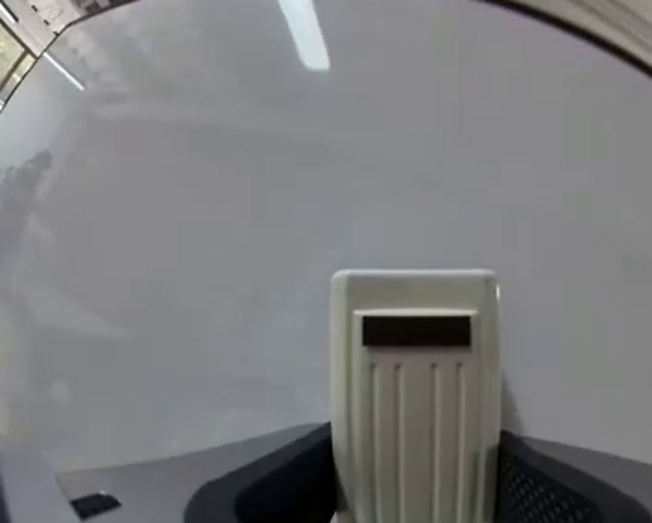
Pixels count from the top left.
Quick one: depth of the eraser at pixel (414, 416) in centimetres? No need to be exact.
About 7cm
Which object has the greater depth, pixel (157, 328) or pixel (538, 461)?
Pixel (157, 328)
Could you tell me how far apart pixel (157, 328) and the eraser at pixel (414, 416) really are in centimetres? No need to be exact.
About 15cm
Please compute the straight-line distance between pixel (538, 461) and pixel (495, 466). (Unit: centimetres) No need to be exact.
About 2cm
Now find how far pixel (355, 455) is from pixel (388, 464). (Unit: centimetres) No need to be exact.
About 1cm
Can you tell how far pixel (388, 464) is from the camera in centimetres? No need to be exact.
About 7cm
How far does pixel (495, 466) lie from the point of view of this shot in centimetres? No need to be exact.
About 6cm
Could you estimate how far pixel (351, 411) is from the camera in centimetres? No need to be exact.
About 8cm
